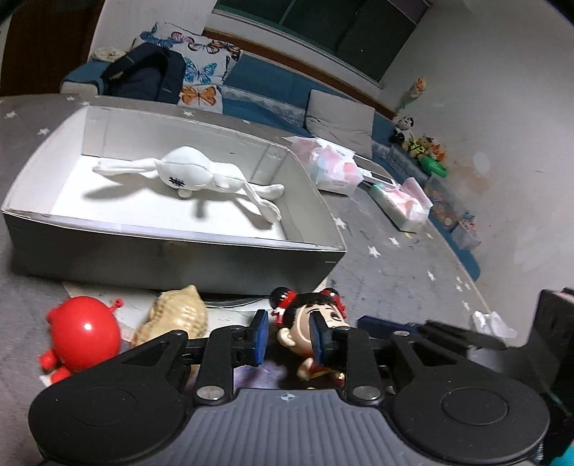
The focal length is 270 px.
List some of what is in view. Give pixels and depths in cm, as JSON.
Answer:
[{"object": "butterfly cushion", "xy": [201, 72], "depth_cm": 120.8}, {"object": "dark backpack", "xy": [144, 74], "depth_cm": 86.5}, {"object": "crumpled white paper", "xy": [492, 323], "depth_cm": 37.5}, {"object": "white plush toy", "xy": [187, 174], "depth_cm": 25.8}, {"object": "white open box", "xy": [172, 258], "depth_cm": 17.0}, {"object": "beige seashell", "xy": [176, 315], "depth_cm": 15.7}]

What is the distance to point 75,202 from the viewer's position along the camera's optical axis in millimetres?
202

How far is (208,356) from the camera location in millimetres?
80

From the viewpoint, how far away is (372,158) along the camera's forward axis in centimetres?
209.7

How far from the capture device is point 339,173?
43.4cm

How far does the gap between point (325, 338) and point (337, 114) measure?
6.761ft

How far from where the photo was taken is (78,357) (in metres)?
0.105

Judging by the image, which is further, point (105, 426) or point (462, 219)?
point (462, 219)

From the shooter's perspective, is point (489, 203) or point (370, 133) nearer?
point (489, 203)

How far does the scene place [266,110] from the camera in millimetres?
1695

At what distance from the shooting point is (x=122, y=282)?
0.579ft

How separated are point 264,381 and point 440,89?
2.825 m

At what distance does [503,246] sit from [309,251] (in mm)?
2087

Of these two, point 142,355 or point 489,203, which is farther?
point 489,203

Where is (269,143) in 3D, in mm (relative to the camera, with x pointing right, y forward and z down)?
(-26, 329, -142)

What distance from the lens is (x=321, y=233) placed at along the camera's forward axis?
0.267 metres

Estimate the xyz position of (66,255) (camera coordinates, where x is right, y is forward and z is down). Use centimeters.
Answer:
(-15.4, 13.7, 0.2)

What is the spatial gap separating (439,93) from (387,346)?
279.5 centimetres
